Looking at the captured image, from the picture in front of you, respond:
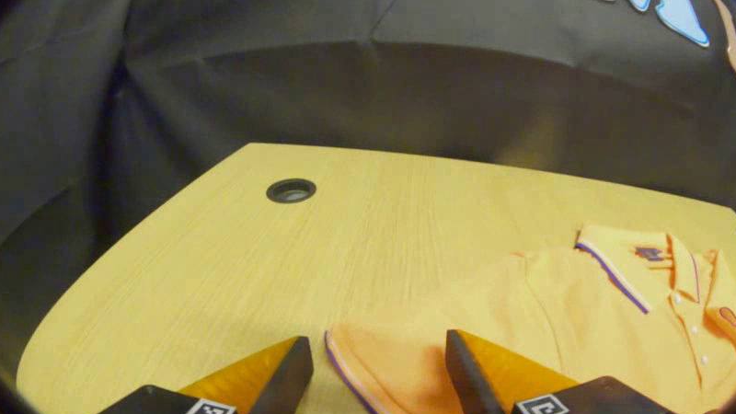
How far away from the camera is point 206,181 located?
0.324 metres

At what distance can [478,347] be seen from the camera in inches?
4.81

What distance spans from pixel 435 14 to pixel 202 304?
46.5 cm

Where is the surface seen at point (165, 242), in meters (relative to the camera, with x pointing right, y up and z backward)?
(-0.189, -0.038, -0.226)

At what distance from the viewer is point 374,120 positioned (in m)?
0.424

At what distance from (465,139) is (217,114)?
17.09 inches

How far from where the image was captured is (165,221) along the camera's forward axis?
0.828ft

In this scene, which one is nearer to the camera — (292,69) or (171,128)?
(292,69)

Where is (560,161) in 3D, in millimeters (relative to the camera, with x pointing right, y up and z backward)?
(308, 82, -394)

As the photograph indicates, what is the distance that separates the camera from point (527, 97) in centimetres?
35.7

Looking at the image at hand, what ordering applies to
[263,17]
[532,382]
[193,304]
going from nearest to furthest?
[532,382] → [193,304] → [263,17]

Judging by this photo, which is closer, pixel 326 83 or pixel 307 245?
pixel 307 245

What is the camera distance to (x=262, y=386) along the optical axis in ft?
0.294

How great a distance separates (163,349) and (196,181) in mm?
247

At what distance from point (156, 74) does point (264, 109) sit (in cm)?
30.2

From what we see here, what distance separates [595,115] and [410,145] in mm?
314

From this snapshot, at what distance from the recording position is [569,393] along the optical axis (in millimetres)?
60

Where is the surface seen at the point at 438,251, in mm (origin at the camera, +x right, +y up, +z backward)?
(57, -41, -230)

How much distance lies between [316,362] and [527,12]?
1.694 ft

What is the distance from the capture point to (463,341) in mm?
131

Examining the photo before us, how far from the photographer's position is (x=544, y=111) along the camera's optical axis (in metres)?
0.362

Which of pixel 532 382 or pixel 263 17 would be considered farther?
pixel 263 17

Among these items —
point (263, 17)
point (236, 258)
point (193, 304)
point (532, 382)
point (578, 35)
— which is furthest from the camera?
point (263, 17)
